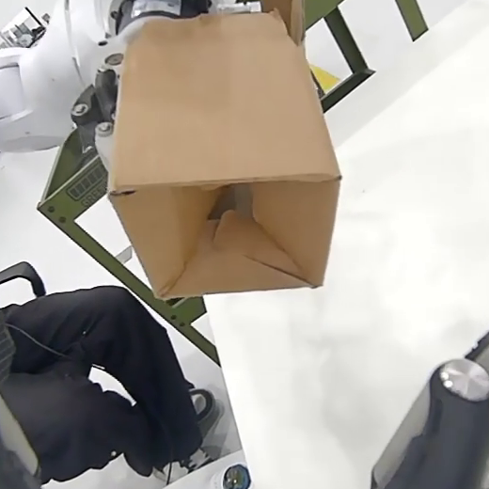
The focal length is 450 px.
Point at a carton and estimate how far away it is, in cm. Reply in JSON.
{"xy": [222, 215], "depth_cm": 22.3}
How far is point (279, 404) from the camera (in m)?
0.44
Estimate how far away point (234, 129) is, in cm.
17.4
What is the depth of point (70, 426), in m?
0.83
